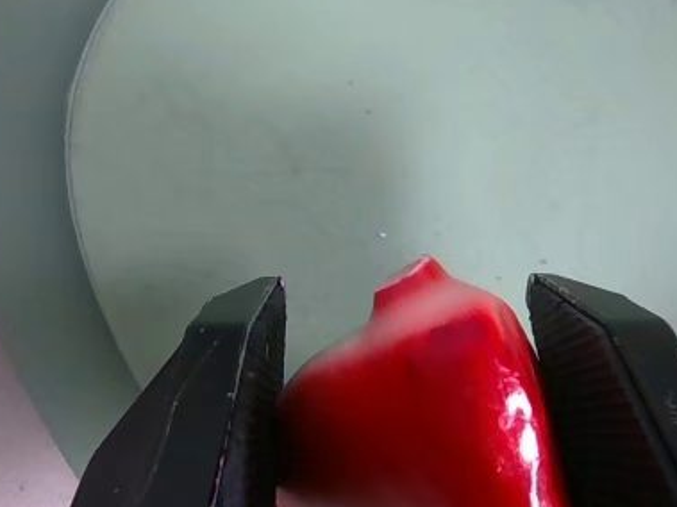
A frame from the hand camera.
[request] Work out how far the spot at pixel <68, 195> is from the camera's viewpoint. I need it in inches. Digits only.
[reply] 5.0
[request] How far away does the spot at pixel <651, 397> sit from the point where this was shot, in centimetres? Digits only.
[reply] 6.9
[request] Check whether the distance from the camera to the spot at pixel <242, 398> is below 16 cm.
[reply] yes
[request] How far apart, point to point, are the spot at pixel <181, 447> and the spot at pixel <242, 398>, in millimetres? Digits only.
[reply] 9
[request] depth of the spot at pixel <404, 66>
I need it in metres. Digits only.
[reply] 0.145
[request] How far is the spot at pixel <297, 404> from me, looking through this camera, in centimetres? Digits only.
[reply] 8.6
